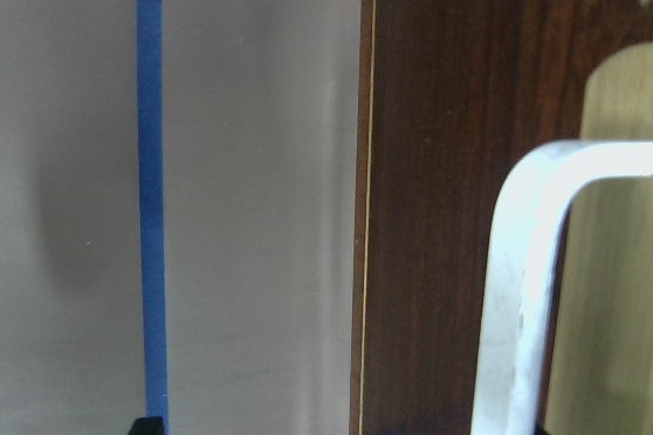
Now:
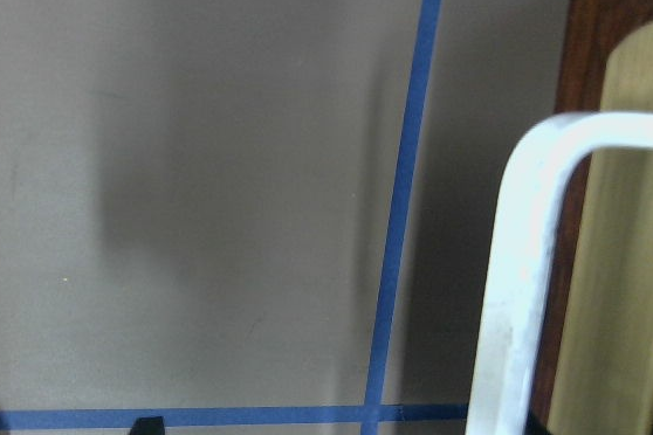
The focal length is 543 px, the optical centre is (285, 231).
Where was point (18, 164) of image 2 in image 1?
out of view
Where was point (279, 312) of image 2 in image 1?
[17, 390]
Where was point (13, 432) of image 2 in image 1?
out of view
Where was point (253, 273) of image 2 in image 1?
out of view
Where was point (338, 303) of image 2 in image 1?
[94, 368]
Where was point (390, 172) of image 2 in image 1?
[133, 209]
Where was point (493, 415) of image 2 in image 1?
moved
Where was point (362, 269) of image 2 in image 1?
[118, 325]
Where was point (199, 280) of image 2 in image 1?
out of view
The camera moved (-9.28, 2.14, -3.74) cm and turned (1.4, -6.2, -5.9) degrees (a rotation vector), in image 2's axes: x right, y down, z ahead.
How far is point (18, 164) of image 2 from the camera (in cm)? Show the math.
Match in image 1: out of view, so can't triangulate
Depth by eye ≈ 23.7 cm
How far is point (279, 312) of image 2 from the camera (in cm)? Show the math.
Match in image 1: (17, 390)
Lens distortion: small
Without the rotation = (17, 390) rotated by (-1.4, 6.2, 5.9) degrees = (70, 372)
Parallax in x = 70 - 279 = -209 px
Pixels from centre = 70 - 285 = -215 px
Depth = (focal length * move right - pixels from centre * move ahead) / parallax = (543 * (-9.28) - (-215) * (-3.74)) / (-209) = (-5039.04 - 804.1) / (-209) = -5843.14 / (-209) = 28.0 cm
